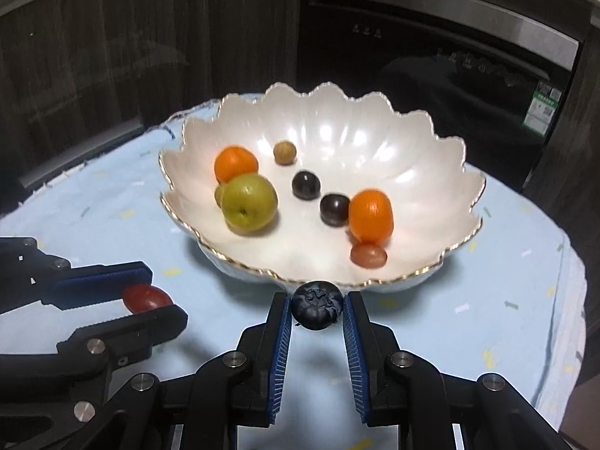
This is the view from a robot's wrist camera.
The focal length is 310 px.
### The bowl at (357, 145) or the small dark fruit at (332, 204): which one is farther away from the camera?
The bowl, I'd say.

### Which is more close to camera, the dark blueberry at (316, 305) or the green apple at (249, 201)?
The dark blueberry is closer.

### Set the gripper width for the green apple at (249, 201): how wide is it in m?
0.047 m or so.

